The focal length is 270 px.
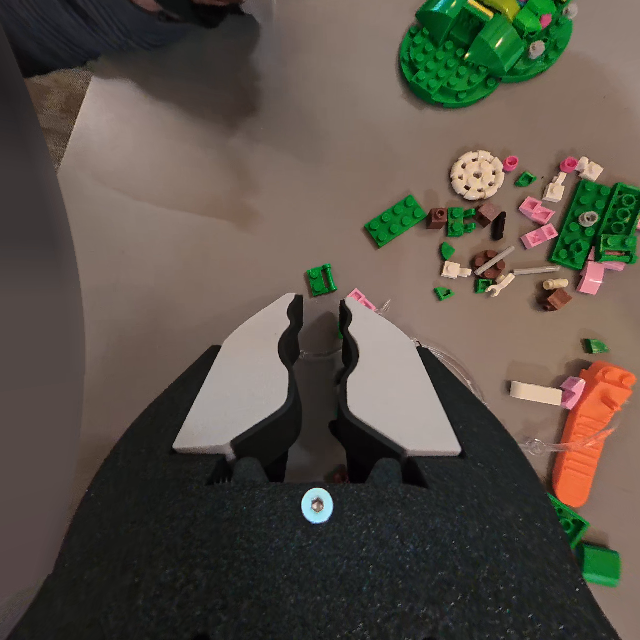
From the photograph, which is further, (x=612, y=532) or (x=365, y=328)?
(x=612, y=532)

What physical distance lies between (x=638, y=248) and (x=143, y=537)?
237 millimetres

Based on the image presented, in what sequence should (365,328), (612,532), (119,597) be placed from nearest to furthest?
1. (119,597)
2. (365,328)
3. (612,532)

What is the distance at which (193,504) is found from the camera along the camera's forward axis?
4.9 centimetres

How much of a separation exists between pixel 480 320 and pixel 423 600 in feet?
0.454

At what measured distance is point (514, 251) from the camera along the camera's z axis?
0.492 feet

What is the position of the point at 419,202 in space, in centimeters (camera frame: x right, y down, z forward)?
(5.8, -6.8, 15.7)

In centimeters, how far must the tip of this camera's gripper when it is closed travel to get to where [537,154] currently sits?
15.0

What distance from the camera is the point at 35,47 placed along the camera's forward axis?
174 mm

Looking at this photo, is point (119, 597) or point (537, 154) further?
point (537, 154)

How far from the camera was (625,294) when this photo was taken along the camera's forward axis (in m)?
0.144

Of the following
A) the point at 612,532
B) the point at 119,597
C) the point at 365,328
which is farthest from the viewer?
the point at 612,532

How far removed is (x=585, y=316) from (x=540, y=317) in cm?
2.3

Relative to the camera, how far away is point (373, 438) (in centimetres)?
6.6

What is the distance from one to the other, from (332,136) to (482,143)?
0.088m

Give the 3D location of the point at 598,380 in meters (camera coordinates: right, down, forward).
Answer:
(0.136, 0.030, 0.131)

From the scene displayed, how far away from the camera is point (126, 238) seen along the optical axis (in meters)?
0.170

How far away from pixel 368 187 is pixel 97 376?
20.0cm

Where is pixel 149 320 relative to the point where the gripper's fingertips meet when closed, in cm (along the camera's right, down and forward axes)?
(-10.5, 1.0, 2.1)

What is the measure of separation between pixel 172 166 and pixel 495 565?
0.224 meters

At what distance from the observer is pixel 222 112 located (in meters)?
0.171

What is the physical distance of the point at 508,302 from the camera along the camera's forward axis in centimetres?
14.8

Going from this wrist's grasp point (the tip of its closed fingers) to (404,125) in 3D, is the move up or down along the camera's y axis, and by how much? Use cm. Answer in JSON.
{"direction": "up", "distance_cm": 10.7}

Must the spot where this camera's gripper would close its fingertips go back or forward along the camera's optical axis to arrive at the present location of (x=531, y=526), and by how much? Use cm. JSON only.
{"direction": "back", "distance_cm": 9.3}

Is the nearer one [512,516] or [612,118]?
[512,516]

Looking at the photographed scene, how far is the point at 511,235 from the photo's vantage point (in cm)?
15.1

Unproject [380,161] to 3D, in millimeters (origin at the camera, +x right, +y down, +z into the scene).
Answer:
(36, -95, 161)
